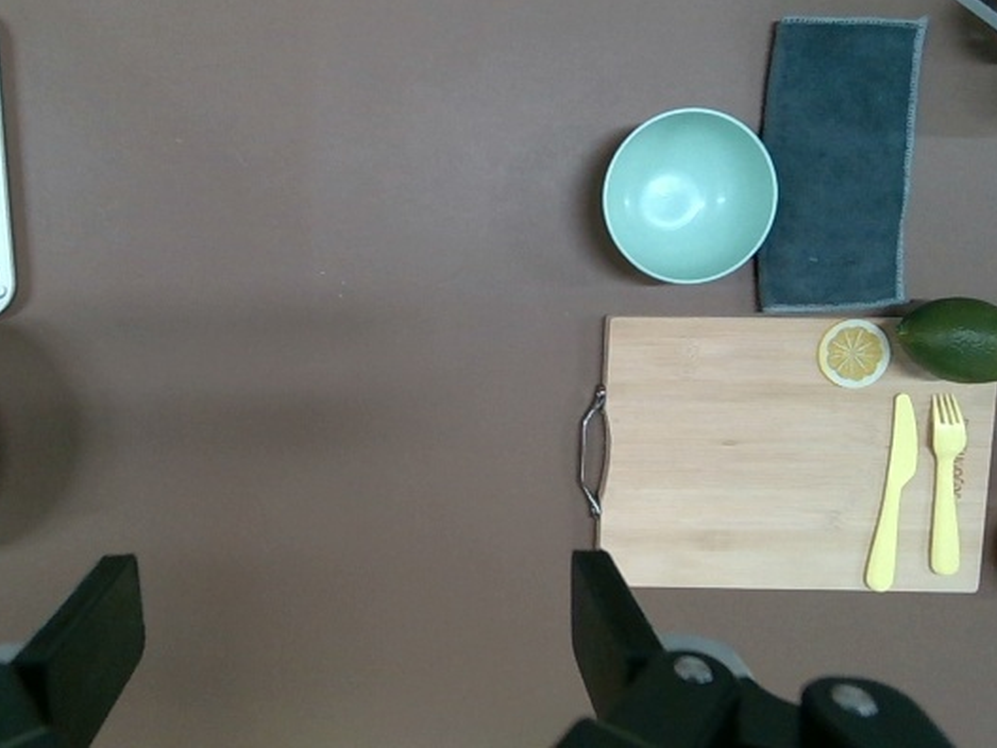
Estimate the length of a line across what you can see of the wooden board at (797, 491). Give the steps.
True size: about 23.6 cm
Endpoints: (796, 588), (801, 318)
Apparent size = sqrt((801 - 796)^2 + (588 - 318)^2) = 270 px
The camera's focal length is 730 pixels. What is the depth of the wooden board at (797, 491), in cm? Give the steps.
Distance = focal length * true size / apparent size = 730 * 23.6 / 270 = 63.8 cm
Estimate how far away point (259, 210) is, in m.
0.614
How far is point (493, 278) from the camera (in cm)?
61.6
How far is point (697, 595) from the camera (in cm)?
63.6
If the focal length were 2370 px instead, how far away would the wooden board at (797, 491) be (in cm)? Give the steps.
Distance = focal length * true size / apparent size = 2370 * 23.6 / 270 = 207.2 cm
